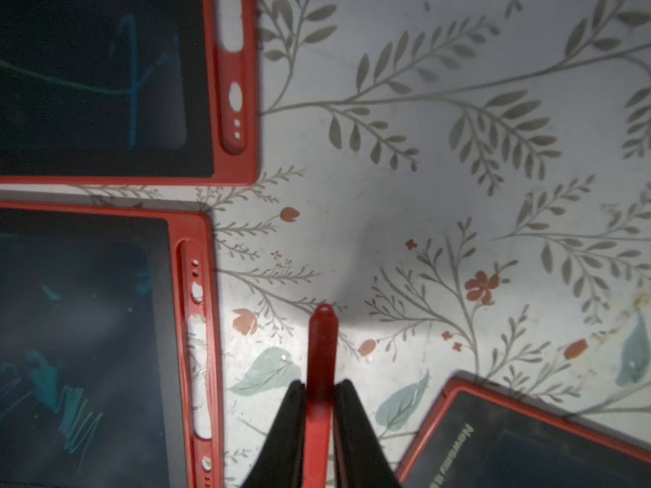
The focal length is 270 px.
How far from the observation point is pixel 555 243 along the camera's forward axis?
10.3cm

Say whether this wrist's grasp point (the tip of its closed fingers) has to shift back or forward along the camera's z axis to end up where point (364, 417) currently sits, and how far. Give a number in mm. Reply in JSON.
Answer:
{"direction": "back", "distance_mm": 18}

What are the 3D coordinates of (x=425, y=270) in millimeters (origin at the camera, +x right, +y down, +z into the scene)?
(39, 10, 107)

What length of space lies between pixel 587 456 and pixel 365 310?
11.5cm

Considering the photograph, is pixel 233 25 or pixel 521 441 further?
pixel 521 441

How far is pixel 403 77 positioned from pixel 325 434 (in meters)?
0.118

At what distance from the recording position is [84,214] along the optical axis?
0.341 ft

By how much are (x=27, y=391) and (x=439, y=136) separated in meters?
0.201

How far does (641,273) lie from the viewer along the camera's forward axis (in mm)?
104

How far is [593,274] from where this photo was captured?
0.345ft

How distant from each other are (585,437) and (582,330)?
0.149 ft

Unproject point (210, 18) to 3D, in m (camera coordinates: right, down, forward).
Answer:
(-0.037, -0.068, 0.087)

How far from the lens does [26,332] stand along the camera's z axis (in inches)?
4.59

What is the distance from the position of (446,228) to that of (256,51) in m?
0.088

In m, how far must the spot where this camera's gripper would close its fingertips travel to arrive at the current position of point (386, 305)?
0.039

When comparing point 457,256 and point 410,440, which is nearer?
point 457,256

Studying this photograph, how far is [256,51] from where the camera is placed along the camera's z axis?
91 mm

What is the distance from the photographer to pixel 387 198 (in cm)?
10.1

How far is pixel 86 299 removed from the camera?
112mm

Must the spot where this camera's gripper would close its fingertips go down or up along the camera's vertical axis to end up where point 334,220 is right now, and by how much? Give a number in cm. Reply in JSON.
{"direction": "up", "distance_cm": 5.8}

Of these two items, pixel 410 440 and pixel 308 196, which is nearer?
pixel 308 196

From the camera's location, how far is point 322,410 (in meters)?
0.094

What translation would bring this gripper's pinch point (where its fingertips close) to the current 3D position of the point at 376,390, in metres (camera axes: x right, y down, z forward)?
(0.022, 0.011, 0.025)

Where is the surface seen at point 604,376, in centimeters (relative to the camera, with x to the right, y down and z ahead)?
(11.6, 5.1, 11.5)

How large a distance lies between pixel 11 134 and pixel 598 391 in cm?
24.9
